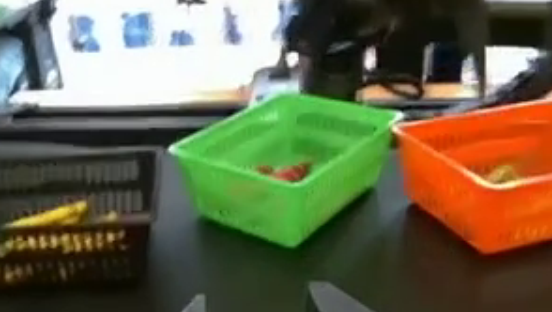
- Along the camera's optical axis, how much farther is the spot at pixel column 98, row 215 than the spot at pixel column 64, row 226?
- approx. 102mm
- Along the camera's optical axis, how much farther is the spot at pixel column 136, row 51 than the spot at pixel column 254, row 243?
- approx. 2717mm
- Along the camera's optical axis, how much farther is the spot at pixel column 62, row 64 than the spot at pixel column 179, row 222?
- approx. 1863mm
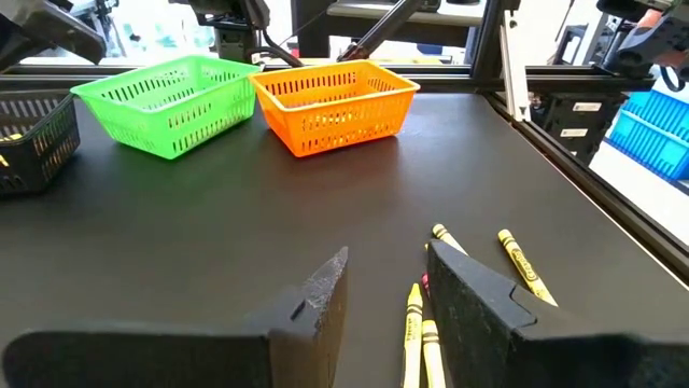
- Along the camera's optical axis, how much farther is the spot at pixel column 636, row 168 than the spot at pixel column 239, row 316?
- approx. 1764mm
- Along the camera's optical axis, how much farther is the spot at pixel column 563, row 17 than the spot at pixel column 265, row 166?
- approx. 2473mm
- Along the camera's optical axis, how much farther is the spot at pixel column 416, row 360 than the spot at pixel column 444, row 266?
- approx. 92mm
